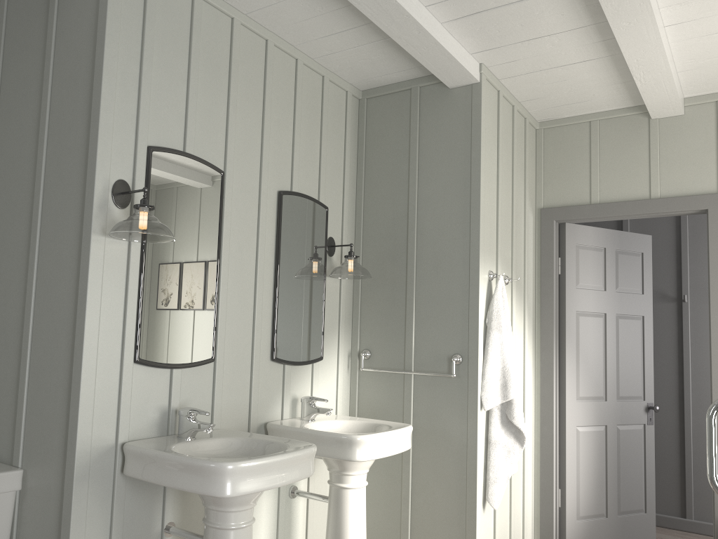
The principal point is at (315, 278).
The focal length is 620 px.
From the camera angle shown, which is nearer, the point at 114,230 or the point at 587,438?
the point at 114,230

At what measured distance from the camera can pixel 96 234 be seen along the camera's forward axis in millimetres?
2199

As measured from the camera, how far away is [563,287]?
3.97m

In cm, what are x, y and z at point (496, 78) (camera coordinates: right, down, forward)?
(101, -112, 345)

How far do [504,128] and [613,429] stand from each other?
2.09 m

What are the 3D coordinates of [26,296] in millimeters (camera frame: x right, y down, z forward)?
(-1111, 66, 2384)

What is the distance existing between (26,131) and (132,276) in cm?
80

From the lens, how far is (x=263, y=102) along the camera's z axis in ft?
9.79

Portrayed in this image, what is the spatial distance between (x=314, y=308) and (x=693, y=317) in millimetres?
3143

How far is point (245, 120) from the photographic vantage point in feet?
9.43

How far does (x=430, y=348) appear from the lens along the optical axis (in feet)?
10.9

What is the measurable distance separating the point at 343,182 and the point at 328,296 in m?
0.67

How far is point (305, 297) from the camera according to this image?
320 centimetres

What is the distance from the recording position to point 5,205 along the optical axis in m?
2.56

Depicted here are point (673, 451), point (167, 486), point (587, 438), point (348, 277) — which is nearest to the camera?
point (167, 486)

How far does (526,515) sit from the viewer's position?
372 cm

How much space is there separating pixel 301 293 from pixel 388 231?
70 cm

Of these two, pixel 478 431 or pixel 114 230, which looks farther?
pixel 478 431

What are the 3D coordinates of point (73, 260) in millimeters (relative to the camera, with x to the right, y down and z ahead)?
(-880, -70, 2249)

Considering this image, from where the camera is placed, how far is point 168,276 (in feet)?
8.05

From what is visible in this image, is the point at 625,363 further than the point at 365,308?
Yes

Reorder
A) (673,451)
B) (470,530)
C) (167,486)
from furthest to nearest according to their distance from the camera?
(673,451) → (470,530) → (167,486)

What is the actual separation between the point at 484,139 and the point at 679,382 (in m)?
2.72
